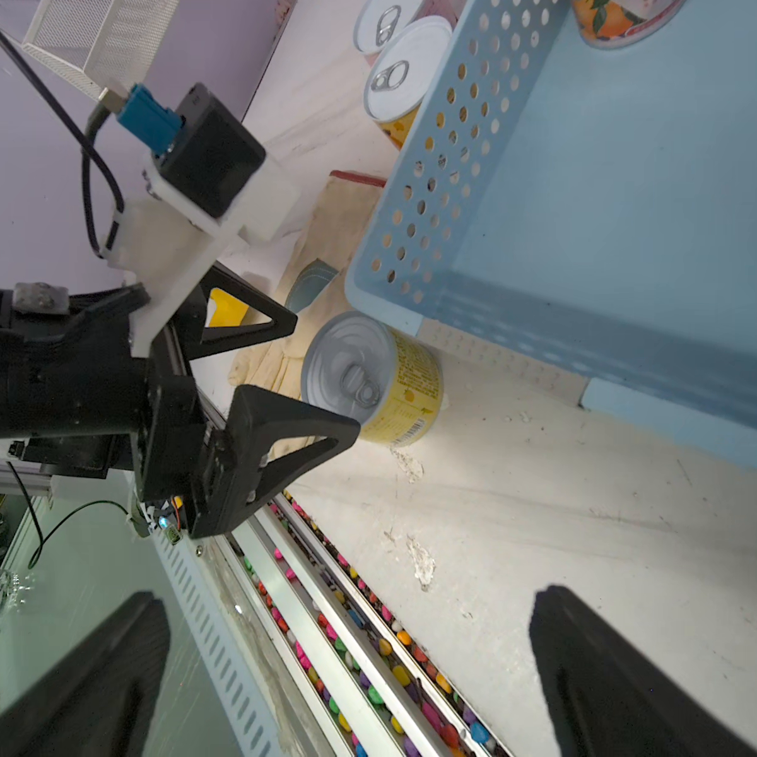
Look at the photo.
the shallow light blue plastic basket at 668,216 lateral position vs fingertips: 17.1 cm right
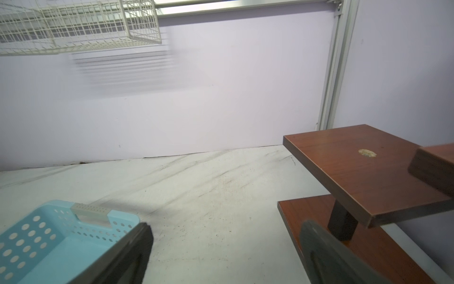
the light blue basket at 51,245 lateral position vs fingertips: 32.2 cm left
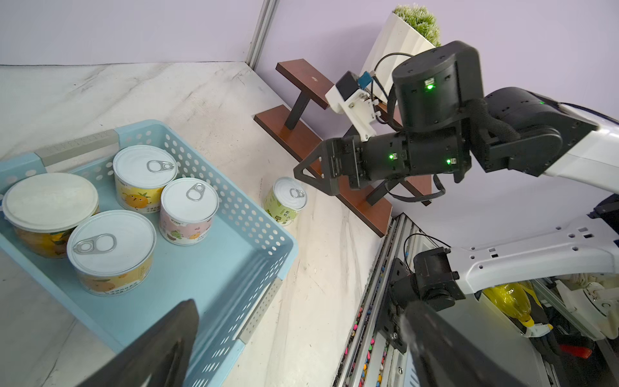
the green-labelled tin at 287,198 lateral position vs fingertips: 3.3 cm left
